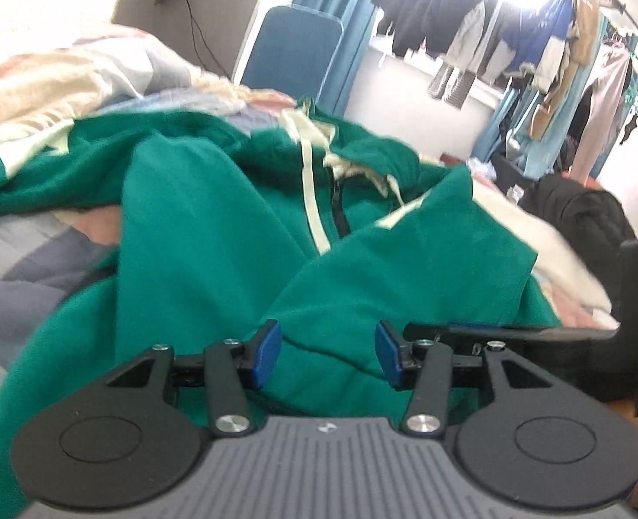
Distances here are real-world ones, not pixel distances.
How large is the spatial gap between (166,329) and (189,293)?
0.028 metres

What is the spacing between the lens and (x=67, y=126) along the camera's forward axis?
30.2 cm

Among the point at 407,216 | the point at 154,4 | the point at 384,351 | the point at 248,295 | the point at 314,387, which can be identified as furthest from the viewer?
the point at 154,4

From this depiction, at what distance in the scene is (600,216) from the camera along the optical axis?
0.514 meters

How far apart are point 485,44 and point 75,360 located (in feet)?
6.582

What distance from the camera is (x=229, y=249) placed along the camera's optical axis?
9.16 inches

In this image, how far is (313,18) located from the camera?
1.120 metres

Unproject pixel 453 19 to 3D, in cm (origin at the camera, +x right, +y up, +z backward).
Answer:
(59.2, 107.0, -105.9)

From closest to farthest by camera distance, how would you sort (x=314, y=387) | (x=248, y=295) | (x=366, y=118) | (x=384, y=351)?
(x=384, y=351) < (x=314, y=387) < (x=248, y=295) < (x=366, y=118)

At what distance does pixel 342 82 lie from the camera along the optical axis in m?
1.979

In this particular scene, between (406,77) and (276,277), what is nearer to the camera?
(276,277)

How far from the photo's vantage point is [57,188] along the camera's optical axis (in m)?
0.218

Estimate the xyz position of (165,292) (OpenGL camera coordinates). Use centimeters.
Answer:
(-8.8, -1.9, -17.2)

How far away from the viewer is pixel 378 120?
223.3 centimetres

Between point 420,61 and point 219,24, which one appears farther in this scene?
point 420,61

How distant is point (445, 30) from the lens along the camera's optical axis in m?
1.130

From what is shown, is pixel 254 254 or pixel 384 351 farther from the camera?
pixel 254 254

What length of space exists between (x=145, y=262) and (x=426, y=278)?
0.811 feet

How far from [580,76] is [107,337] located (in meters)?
2.001

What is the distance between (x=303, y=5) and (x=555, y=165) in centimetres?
197.7

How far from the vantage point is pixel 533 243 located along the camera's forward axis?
51.5 centimetres

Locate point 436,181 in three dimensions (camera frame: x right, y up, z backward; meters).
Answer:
(0.186, 0.124, -0.482)

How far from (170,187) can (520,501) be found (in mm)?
260
